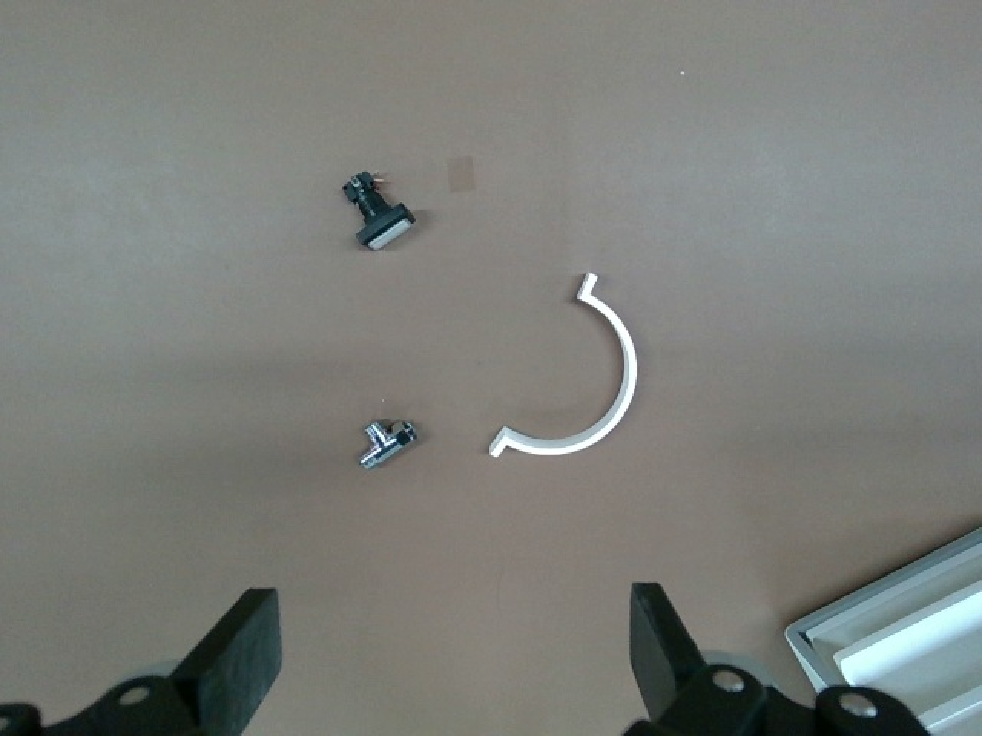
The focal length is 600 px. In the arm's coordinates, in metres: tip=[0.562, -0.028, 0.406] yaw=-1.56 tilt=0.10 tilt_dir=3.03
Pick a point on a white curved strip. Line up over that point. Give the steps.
White curved strip: pixel (510, 437)
Going straight down, the gripper lands at: (490, 357)
Error right in the picture: about 0.017 m
Error up in the picture: about -0.076 m
Picture right, in the arm's axes = (cos(yaw), sin(yaw)) = (cos(-1.56), sin(-1.56)) = (0.011, -1.000)
Picture up, in the arm's axes = (-sin(yaw), cos(yaw)) = (1.000, 0.011)
Move = error right * picture right + error up * picture up = 0.017 * (0.011, -1.000) + (-0.076) * (1.000, 0.011) = (-0.076, -0.018) m
Target = tip + move = (0.562, -0.028) + (-0.076, -0.018) = (0.486, -0.046) m
Length of the move = sqrt((-0.076)^2 + (-0.018)^2) = 0.078 m
Lined up before moving (within 0.02 m)? 0.078 >= 0.02, so no
